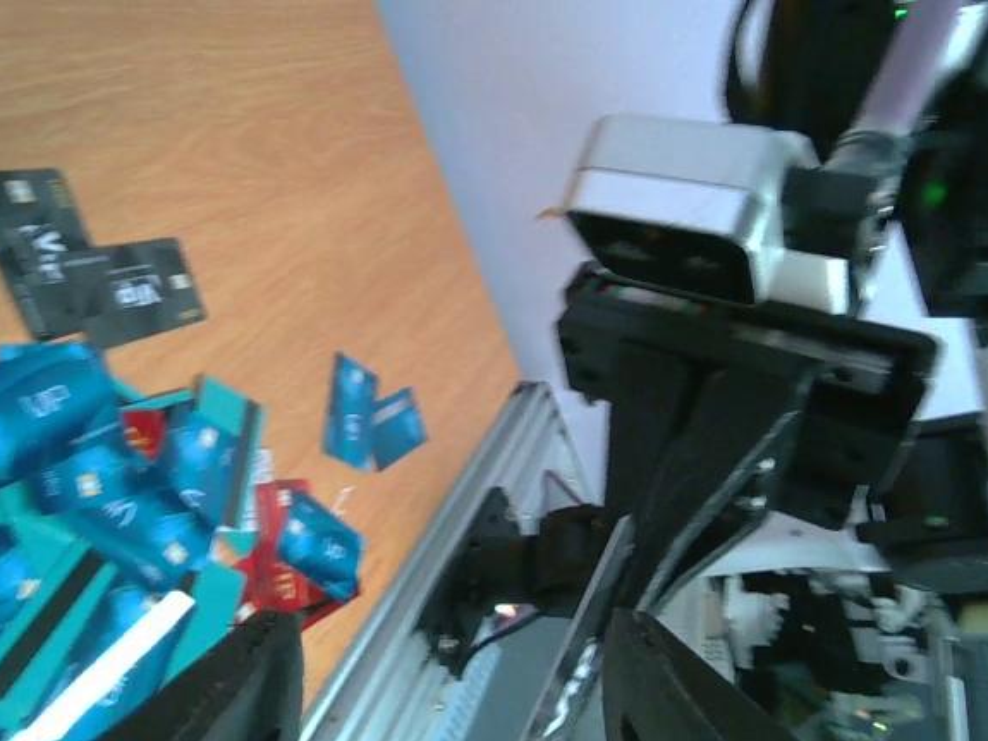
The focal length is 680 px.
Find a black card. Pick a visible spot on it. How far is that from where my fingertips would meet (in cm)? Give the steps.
Where the fingertips would meet: pixel (452, 646), depth: about 9.5 cm
Black card: pixel (24, 210), depth: about 34.0 cm
Ahead = object depth - fingertip depth = 34.0 - 9.5 = 24.5 cm
Right of the fingertips: about -21.7 cm
Down from the fingertips: about -13.4 cm
Straight-line distance = sqrt(ahead^2 + right^2 + down^2) = sqrt(24.5^2 + (-21.7)^2 + (-13.4)^2) = 35.4 cm
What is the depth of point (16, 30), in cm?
35.3
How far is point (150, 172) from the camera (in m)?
0.411
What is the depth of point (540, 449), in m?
0.836
